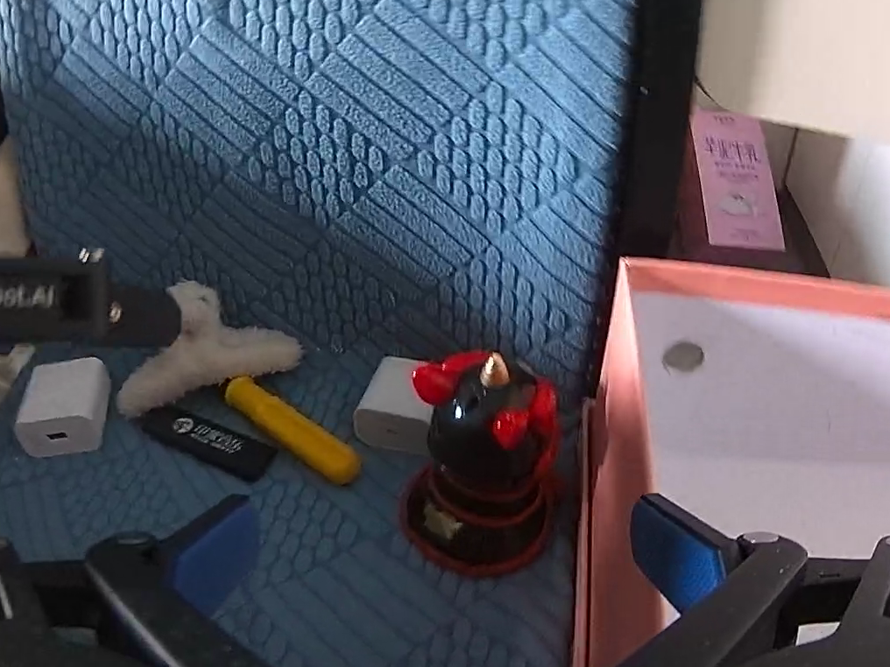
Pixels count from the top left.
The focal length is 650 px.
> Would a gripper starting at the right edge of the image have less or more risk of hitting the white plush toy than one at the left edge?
less
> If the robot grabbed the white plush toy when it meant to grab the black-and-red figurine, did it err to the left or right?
left
